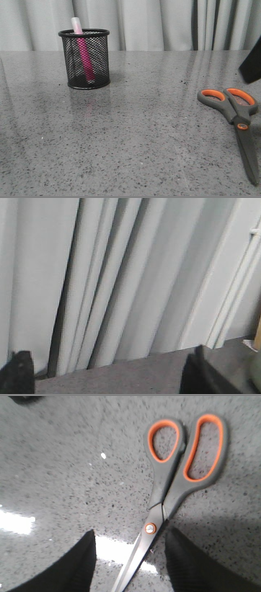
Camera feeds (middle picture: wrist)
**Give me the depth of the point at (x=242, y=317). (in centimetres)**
That's 113.9 centimetres.

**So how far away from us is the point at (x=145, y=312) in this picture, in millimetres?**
The camera is 840 millimetres from the point at (x=145, y=312).

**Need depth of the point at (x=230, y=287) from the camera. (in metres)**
About 1.006 metres from the camera.

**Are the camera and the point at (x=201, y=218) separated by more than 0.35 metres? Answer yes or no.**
yes

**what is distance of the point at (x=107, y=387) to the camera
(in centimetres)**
About 71.8 centimetres from the camera.

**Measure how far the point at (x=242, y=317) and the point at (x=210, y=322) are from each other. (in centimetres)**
Just about 16.3 centimetres.

